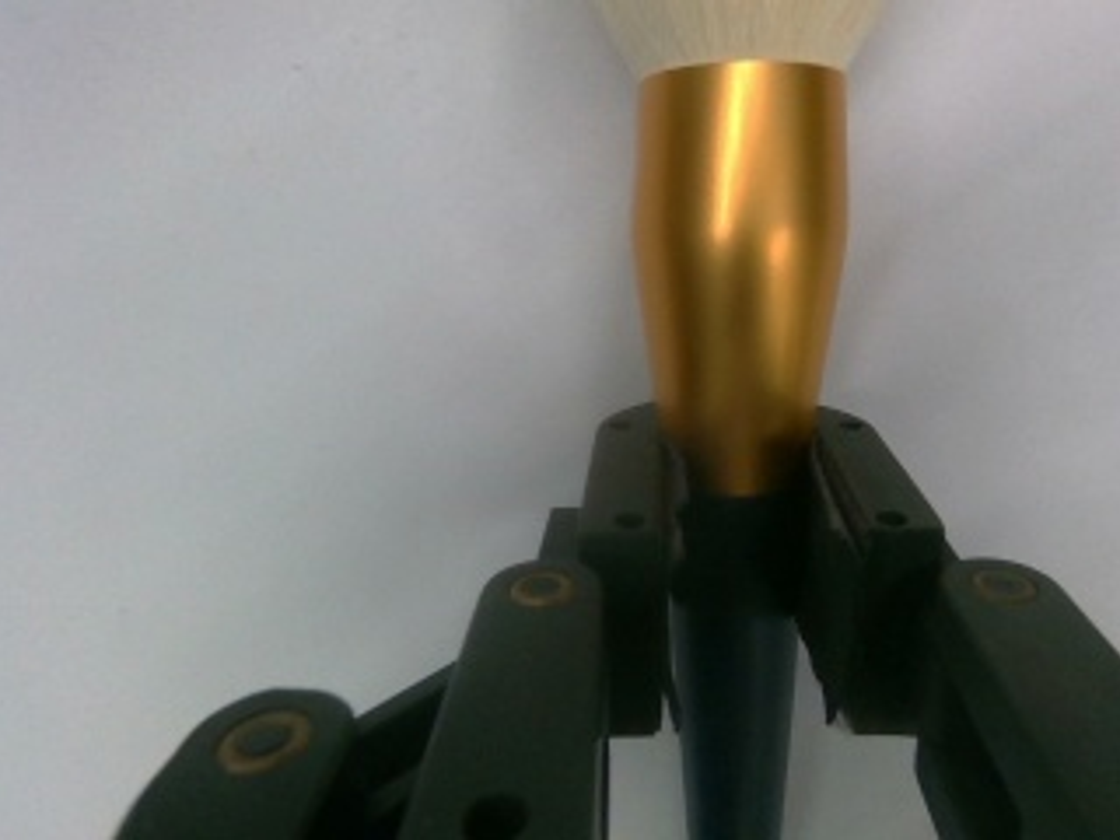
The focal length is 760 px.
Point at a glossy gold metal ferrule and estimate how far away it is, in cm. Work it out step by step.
Position in the image: (743, 190)
Endpoints: (740, 64), (740, 495)
Apparent size = 495 - 64 = 431 px
Physical size ≈ 4.1 cm
Depth = focal length · physical size / apparent size = 760 · 4.1 / 431 = 7.2 cm
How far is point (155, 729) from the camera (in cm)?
12.1
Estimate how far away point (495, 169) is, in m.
0.11
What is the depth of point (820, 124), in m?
0.07
